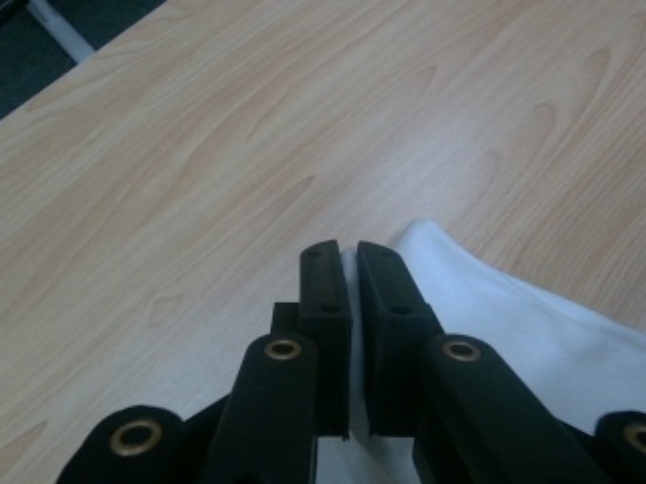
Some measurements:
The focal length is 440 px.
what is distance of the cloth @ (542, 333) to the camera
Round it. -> approximately 17 centimeters
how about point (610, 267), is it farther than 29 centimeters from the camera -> nope
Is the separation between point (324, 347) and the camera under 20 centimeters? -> yep
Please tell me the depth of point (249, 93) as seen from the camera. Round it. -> approximately 27 centimeters
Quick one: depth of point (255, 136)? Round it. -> approximately 25 centimeters
